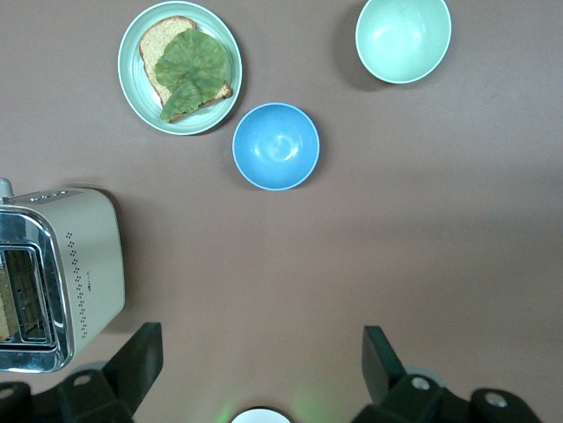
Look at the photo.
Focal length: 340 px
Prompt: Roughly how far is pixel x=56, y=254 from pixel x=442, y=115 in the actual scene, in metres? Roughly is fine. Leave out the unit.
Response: 0.61

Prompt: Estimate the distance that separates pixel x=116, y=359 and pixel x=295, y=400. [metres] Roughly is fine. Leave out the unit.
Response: 0.67

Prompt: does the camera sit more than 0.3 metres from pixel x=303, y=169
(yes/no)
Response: yes

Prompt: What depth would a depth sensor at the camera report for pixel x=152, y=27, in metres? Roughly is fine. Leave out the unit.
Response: 0.52

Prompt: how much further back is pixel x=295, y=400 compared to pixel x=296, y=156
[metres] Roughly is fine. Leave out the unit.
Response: 0.13

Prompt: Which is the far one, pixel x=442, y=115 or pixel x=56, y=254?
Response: pixel x=442, y=115

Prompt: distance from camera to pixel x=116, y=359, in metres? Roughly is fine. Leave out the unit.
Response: 0.12

